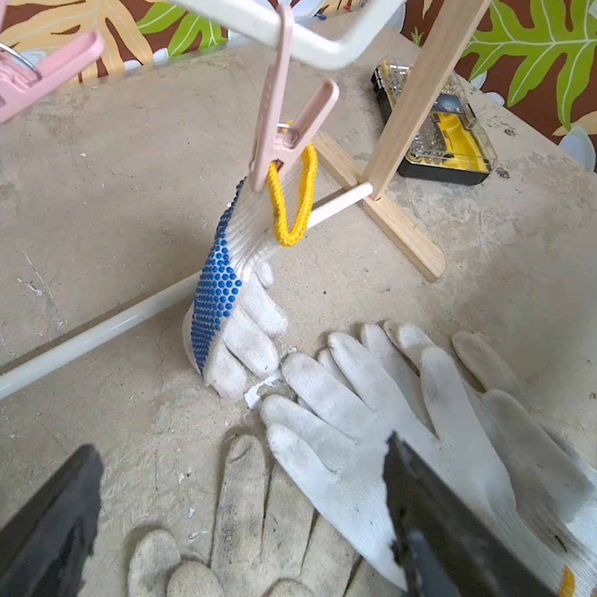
Q1. What's the along-axis gap between the gripper tips and the blue-dotted glove located at column 231, row 294? [cm] Number only.
A1. 11.2

Q2. What left-right shift would put the TCP in line with the blue-dotted glove located at column 231, row 294? [cm] Number only. Positive means right.
A2. -0.9

